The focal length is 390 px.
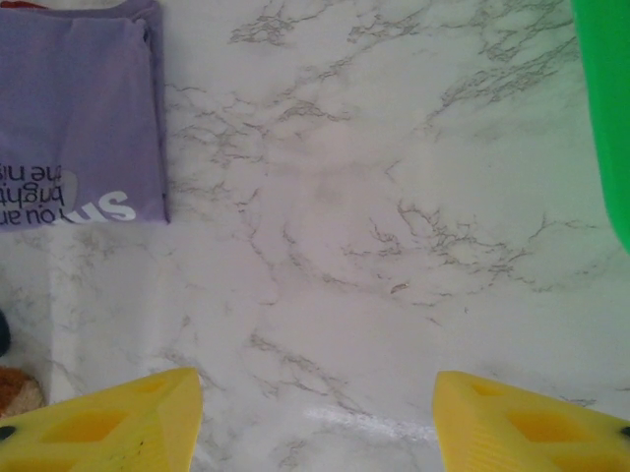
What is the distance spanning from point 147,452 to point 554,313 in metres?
0.251

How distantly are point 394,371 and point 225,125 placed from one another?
0.255 m

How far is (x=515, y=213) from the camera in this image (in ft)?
0.815

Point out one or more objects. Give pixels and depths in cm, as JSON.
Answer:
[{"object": "lilac t-shirt", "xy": [79, 118], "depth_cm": 37.0}]

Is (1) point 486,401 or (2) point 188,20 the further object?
(2) point 188,20

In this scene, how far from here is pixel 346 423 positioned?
1.034ft

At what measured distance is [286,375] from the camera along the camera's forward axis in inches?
13.34

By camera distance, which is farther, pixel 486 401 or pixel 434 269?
pixel 434 269

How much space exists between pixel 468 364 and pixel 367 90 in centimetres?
21.0

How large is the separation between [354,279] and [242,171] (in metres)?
0.140

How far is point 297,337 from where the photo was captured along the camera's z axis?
1.087ft

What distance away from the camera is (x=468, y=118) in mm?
258

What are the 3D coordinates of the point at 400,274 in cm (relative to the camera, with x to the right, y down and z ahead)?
(6.3, 2.6, 28.6)

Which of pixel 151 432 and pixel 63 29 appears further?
pixel 63 29

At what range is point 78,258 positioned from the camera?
1.548 ft

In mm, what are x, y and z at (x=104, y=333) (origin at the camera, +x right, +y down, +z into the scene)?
(-249, 112, 457)

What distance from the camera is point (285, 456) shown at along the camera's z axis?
34.5cm

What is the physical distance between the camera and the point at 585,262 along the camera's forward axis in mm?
232
